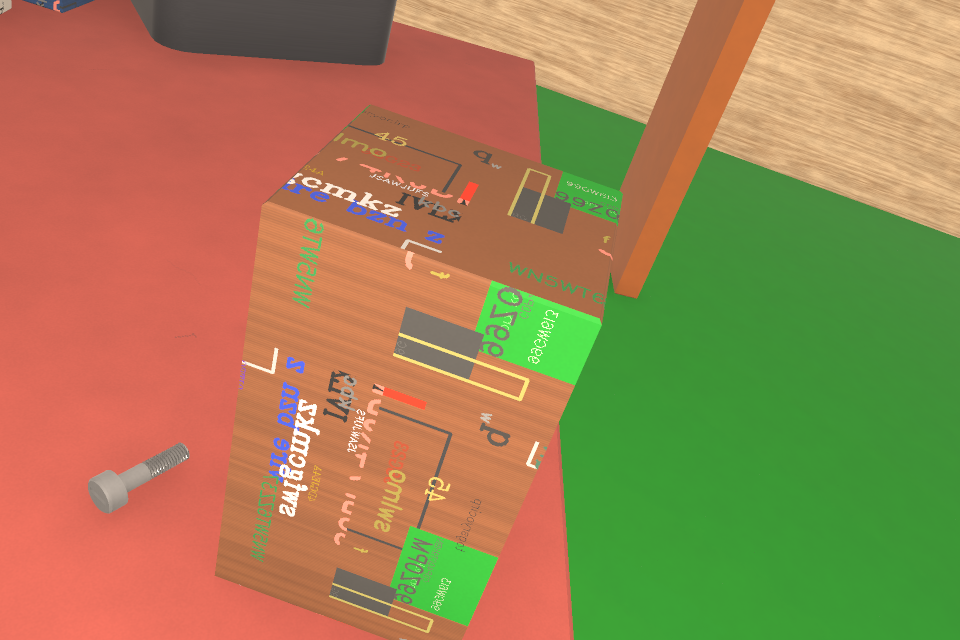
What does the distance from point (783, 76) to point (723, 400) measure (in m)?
1.737

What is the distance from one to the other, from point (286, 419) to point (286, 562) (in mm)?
51

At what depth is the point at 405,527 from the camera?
0.652ft

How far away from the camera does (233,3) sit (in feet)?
1.664

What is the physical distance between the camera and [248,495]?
0.205m

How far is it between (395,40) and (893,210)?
3.092m

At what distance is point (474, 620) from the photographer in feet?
0.779

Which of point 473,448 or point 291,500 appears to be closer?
point 473,448

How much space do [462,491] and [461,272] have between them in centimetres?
5.8

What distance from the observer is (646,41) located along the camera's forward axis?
122.82 inches

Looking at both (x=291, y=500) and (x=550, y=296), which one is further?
(x=291, y=500)

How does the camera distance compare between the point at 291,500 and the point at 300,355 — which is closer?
the point at 300,355

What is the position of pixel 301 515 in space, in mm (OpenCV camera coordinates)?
(-45, 50, 204)

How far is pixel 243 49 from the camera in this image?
0.528 m

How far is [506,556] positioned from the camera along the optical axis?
26.0 centimetres

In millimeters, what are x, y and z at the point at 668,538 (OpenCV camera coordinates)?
(342, 396, 1462)

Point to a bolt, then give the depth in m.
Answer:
(118, 487), 0.229 m

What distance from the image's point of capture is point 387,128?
0.201 metres
